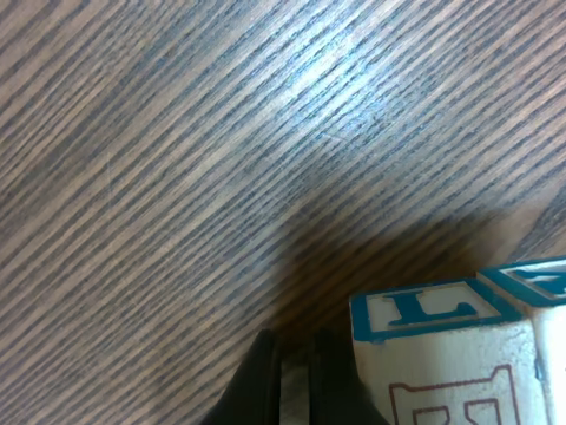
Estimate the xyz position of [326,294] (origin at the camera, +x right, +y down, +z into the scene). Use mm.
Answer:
(11, 20, 95)

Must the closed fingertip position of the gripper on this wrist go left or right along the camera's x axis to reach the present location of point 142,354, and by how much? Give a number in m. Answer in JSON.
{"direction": "left", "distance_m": 0.040}

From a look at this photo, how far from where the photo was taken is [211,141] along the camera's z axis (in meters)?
0.097

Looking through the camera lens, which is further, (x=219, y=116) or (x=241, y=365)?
(x=219, y=116)

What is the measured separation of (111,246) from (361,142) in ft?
0.233

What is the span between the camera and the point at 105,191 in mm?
103

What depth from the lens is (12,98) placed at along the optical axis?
0.347ft

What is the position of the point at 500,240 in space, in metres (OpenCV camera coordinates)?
(0.051, 0.006, 0.088)

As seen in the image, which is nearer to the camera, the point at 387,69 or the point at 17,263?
the point at 387,69

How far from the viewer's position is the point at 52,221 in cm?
10.6

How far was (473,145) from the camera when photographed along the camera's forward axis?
87 millimetres

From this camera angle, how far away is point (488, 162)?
8.7 cm

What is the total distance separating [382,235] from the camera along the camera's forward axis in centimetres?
9.2

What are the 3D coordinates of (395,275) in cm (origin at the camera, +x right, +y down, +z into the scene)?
(2.7, 1.5, 9.2)

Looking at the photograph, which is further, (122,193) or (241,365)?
(122,193)

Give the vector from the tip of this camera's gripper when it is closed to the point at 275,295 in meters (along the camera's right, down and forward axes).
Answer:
(-0.003, -0.013, 0.002)

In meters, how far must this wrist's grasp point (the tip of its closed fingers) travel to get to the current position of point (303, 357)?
0.006

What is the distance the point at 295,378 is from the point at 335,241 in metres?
0.037

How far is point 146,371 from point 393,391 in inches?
2.74

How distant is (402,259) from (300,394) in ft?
0.144

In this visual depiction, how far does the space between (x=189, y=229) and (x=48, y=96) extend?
0.174 ft

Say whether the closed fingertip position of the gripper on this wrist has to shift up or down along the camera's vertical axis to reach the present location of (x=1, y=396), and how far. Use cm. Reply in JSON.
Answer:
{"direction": "down", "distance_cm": 2.0}

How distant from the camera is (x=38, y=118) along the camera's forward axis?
0.105m

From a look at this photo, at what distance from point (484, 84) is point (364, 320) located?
6.0 centimetres

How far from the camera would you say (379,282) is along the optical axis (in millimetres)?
93
